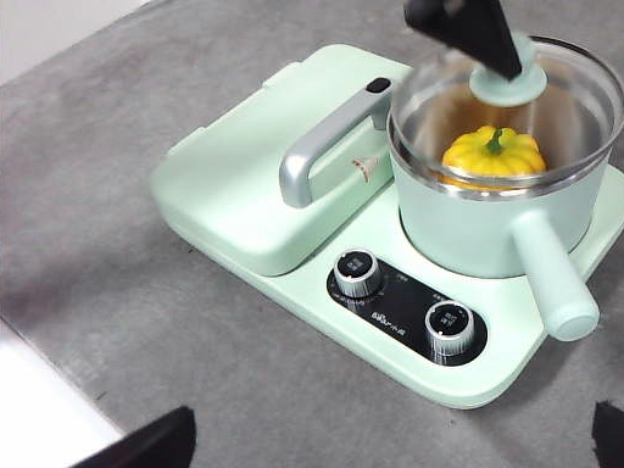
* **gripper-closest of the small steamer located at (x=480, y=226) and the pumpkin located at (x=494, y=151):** the small steamer
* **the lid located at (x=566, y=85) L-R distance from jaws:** 122 millimeters right
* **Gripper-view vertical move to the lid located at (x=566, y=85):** up
